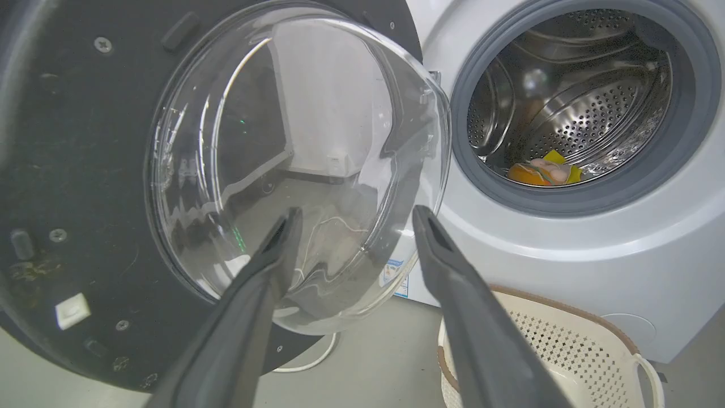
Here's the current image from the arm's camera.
Question: Can you tell me which is farther away, pixel column 657, row 288 or pixel column 668, row 149?
Answer: Pixel column 657, row 288, by depth.

Question: What's the distance to pixel column 188, row 188 from the camera position in m?
Answer: I'd estimate 0.185 metres.

Question: How far is pixel column 637, row 15 from me, looking through this camera in m?
Answer: I'd say 0.325 metres.

Question: Compute the depth difference, pixel column 191, row 49 minus pixel column 82, row 179. Measure in m.
Answer: Estimated 0.024 metres.

Question: Please report the distance between the lens and pixel column 215, row 118. Measure in m.
Answer: 0.182 metres from the camera.

Question: Compute the norm of the vector from pixel column 657, row 288 to pixel column 215, row 118. Measure in m.
Answer: They're about 0.683 metres apart.

Question: What distance is there between pixel column 637, row 15 and pixel column 82, row 179 in m?
Answer: Just about 0.582 metres.

